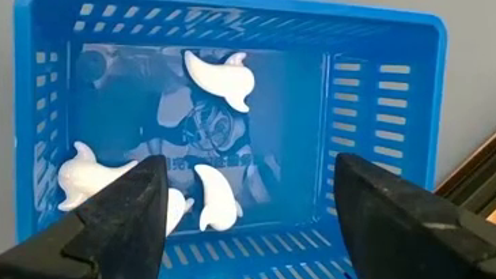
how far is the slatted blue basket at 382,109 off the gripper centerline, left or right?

6.5 cm to the right

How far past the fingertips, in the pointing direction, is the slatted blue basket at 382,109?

8.4 cm

